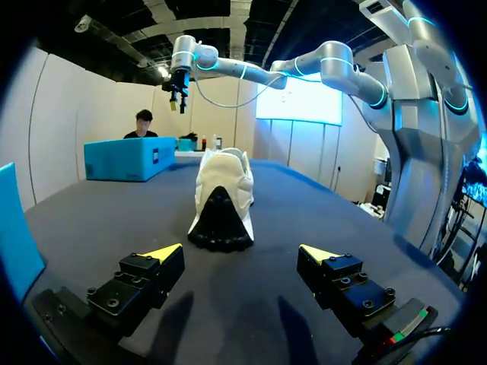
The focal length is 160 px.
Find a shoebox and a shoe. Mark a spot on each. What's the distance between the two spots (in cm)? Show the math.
Shoebox: pixel (131, 159), depth ~ 41.6 cm
Shoe: pixel (222, 223), depth ~ 19.1 cm
Gap across the image ~ 35.1 cm
Depth gap = 41.6 - 19.1 = 22.5 cm
Straight-line distance = sqrt(gap across the image**2 + depth gap**2) = sqrt(35.1**2 + 22.5**2) = 41.7 cm
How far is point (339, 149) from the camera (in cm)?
221.1
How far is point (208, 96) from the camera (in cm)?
224.0
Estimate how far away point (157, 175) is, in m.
0.536
